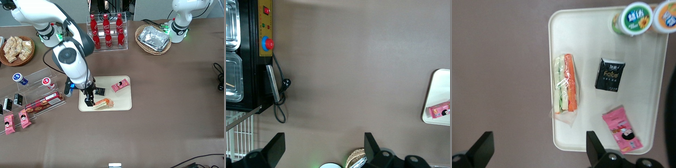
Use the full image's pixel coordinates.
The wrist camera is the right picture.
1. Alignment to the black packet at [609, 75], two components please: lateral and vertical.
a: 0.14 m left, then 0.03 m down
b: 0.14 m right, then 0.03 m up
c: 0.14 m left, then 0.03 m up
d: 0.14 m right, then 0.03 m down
b: 0.14 m right, then 0.03 m up
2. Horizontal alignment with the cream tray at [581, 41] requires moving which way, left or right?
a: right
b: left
a: right
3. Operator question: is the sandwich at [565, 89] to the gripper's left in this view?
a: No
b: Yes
a: No
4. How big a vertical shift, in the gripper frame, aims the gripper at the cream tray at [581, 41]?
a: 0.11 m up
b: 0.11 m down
a: 0.11 m up
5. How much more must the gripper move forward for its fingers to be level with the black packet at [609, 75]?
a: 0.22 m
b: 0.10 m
a: 0.22 m
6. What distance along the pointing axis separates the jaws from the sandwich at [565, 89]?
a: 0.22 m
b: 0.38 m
a: 0.22 m
